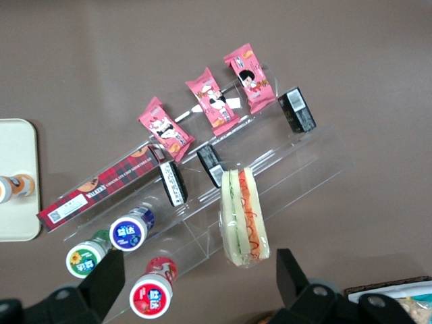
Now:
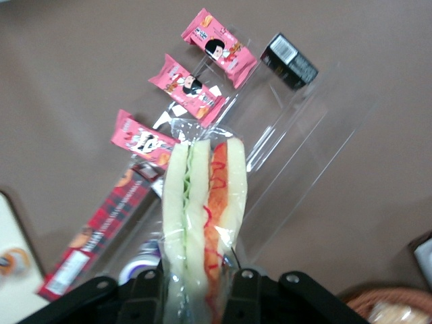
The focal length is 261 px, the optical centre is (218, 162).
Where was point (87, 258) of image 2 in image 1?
[86, 202]
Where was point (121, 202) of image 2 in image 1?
[131, 169]
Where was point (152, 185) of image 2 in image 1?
[159, 165]
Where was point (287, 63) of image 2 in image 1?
[295, 110]
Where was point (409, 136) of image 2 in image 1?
[375, 202]
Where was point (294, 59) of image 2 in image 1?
[301, 110]
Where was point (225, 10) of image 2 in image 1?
[265, 49]
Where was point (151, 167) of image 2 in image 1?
[161, 150]
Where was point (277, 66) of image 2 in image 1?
[287, 110]
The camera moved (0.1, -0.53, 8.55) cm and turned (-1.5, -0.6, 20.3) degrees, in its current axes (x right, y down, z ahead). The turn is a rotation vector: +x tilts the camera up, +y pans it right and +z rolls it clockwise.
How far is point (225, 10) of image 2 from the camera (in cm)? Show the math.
Match in image 1: (265, 49)
Lens distortion: small
Without the rotation = (265, 49) rotated by (1.5, 0.6, -20.3) degrees = (224, 31)
Parallax in y = 31 - 10 = 21 px
Pixels from centre = 31 - 162 = -131 px
Depth = (focal length * move down - pixels from centre * move ahead) / parallax = (261 * (-0.53) - (-131) * 8.55) / 21 = (-138.33 - (-1120.05)) / 21 = 981.72 / 21 = 46.7 cm
